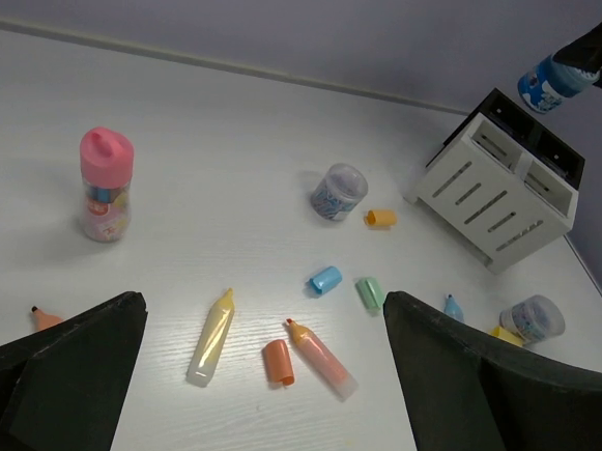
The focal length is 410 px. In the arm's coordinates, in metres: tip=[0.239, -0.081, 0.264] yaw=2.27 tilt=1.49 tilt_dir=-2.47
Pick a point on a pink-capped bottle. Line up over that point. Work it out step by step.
Pink-capped bottle: at (107, 150)
Spot straight below the gripper: (169, 428)
Error right in the image ≈ -0.091 m
Error up in the image ≈ 0.175 m
Image right, in the arm's axes = (cos(yaw), sin(yaw)) = (cos(2.27), sin(2.27)) = (-0.644, 0.765)
Image up, in the arm's axes = (-sin(yaw), cos(yaw)) = (-0.765, -0.644)
Move = error right × image right + error up × image up = -0.091 × (-0.644, 0.765) + 0.175 × (-0.765, -0.644) = (-0.075, -0.182) m
Goal = tip + move = (0.239, -0.081) + (-0.075, -0.182) = (0.164, -0.263) m
Length of the move = √((-0.075)² + (-0.182)²) = 0.197 m
Already lined up (within 0.02 m)? 0.197 ≥ 0.02, so no
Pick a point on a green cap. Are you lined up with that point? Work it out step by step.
Green cap: at (370, 290)
Spot straight below the gripper: (169, 428)
Error right in the image ≈ 0.215 m
Error up in the image ≈ 0.169 m
Image right, in the arm's axes = (cos(yaw), sin(yaw)) = (cos(2.27), sin(2.27)) = (-0.644, 0.765)
Image up, in the arm's axes = (-sin(yaw), cos(yaw)) = (-0.765, -0.644)
Move = error right × image right + error up × image up = 0.215 × (-0.644, 0.765) + 0.169 × (-0.765, -0.644) = (-0.268, 0.056) m
Goal = tip + move = (0.239, -0.081) + (-0.268, 0.056) = (-0.029, -0.025) m
Length of the move = √((-0.268)² + 0.056²) = 0.274 m
Lined up (within 0.02 m)? 0.274 ≥ 0.02, so no
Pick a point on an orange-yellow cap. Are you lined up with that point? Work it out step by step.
Orange-yellow cap: at (278, 358)
Spot straight below the gripper: (169, 428)
Error right in the image ≈ 0.095 m
Error up in the image ≈ 0.069 m
Image right, in the arm's axes = (cos(yaw), sin(yaw)) = (cos(2.27), sin(2.27)) = (-0.644, 0.765)
Image up, in the arm's axes = (-sin(yaw), cos(yaw)) = (-0.765, -0.644)
Move = error right × image right + error up × image up = 0.095 × (-0.644, 0.765) + 0.069 × (-0.765, -0.644) = (-0.114, 0.028) m
Goal = tip + move = (0.239, -0.081) + (-0.114, 0.028) = (0.125, -0.053) m
Length of the move = √((-0.114)² + 0.028²) = 0.117 m
Lined up (within 0.02 m)? 0.117 ≥ 0.02, so no
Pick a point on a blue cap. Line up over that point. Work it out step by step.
Blue cap: at (328, 279)
Spot straight below the gripper: (169, 428)
Error right in the image ≈ 0.158 m
Error up in the image ≈ 0.173 m
Image right, in the arm's axes = (cos(yaw), sin(yaw)) = (cos(2.27), sin(2.27)) = (-0.644, 0.765)
Image up, in the arm's axes = (-sin(yaw), cos(yaw)) = (-0.765, -0.644)
Move = error right × image right + error up × image up = 0.158 × (-0.644, 0.765) + 0.173 × (-0.765, -0.644) = (-0.234, 0.009) m
Goal = tip + move = (0.239, -0.081) + (-0.234, 0.009) = (0.005, -0.072) m
Length of the move = √((-0.234)² + 0.009²) = 0.234 m
Already lined up (within 0.02 m)? 0.234 ≥ 0.02, so no
